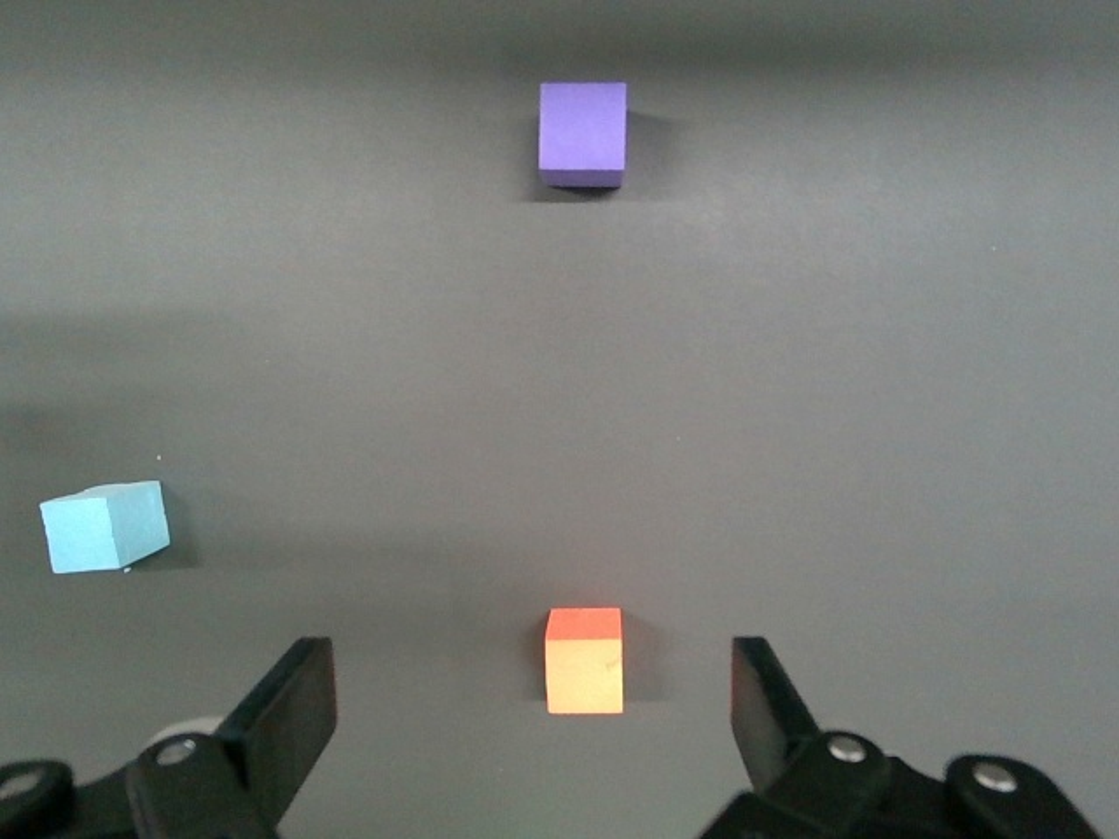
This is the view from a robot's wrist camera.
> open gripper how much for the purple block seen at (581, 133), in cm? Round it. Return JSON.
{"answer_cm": 6}
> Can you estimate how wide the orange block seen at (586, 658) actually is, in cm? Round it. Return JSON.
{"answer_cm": 6}
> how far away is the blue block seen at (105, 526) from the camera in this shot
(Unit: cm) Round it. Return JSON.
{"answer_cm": 54}
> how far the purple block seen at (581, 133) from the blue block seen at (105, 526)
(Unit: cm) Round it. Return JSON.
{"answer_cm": 48}
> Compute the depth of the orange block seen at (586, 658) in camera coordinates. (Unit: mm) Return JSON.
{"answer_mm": 534}
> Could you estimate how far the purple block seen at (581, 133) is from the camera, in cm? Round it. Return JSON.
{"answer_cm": 48}
